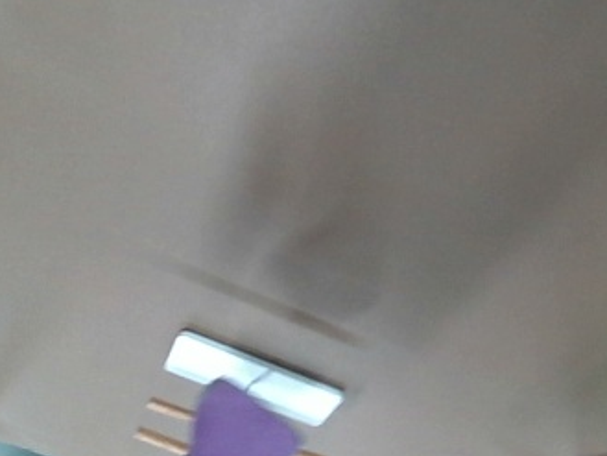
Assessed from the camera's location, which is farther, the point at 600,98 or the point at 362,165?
the point at 362,165

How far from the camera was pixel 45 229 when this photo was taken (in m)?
0.884

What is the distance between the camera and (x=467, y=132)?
623mm

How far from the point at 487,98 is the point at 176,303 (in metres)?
0.510

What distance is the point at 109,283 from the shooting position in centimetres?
93.7

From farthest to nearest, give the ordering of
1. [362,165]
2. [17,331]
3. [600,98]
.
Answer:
[17,331] > [362,165] > [600,98]

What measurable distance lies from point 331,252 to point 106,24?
1.053 ft

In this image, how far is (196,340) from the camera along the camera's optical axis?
988 mm

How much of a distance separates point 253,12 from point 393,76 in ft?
0.415

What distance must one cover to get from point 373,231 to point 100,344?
1.673ft

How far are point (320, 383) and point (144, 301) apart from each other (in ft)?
0.861

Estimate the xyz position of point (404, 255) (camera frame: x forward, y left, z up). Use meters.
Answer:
(0.763, -0.110, -0.030)

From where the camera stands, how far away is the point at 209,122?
0.693 meters

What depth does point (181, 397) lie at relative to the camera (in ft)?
3.699

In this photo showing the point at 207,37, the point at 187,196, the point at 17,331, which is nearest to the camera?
the point at 207,37

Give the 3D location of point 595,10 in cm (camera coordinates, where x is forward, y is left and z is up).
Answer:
(51.2, -21.7, 16.2)

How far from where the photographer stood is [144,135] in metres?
0.727

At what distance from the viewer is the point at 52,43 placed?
668 millimetres

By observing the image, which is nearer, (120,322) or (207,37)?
(207,37)

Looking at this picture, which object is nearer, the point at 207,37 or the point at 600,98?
the point at 600,98

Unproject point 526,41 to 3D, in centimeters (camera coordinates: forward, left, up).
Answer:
(54.6, -17.5, 14.6)

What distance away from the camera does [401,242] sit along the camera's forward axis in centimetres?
75.0

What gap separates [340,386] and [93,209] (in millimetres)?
409
